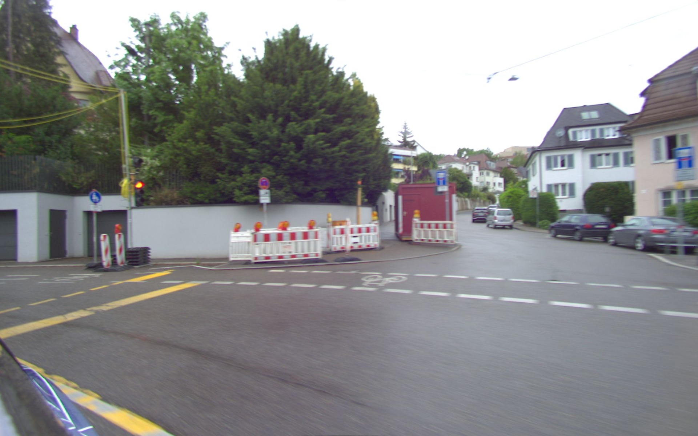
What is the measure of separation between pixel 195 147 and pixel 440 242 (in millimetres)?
11137

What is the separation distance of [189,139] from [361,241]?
7860 millimetres

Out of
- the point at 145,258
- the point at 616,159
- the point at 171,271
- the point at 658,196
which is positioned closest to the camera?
the point at 171,271

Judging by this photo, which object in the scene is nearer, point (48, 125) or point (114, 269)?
point (114, 269)

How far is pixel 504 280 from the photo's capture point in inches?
295

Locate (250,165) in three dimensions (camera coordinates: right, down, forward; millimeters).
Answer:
(-3517, -1877, 13709)

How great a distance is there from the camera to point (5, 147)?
15395mm

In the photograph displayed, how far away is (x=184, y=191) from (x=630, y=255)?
16508mm

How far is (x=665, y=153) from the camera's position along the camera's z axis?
20.8 meters

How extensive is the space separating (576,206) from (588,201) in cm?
231

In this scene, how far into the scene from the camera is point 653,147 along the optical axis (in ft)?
69.5

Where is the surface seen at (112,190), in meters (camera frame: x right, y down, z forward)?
(-11.27, -1.25, 17.67)

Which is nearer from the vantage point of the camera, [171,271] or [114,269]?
[171,271]

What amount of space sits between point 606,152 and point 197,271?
40671mm

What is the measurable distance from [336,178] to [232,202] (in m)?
4.39

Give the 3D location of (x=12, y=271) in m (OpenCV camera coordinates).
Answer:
(-11.08, 1.79, 12.13)

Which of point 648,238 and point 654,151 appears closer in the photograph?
point 648,238

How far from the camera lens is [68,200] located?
1638cm

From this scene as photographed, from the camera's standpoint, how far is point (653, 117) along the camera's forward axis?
21136 mm

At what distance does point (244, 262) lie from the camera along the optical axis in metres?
12.8

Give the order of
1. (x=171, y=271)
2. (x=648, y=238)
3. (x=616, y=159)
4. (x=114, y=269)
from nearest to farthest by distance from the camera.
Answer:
(x=171, y=271) < (x=114, y=269) < (x=648, y=238) < (x=616, y=159)

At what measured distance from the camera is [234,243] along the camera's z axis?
14415 millimetres

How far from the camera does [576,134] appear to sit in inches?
1491
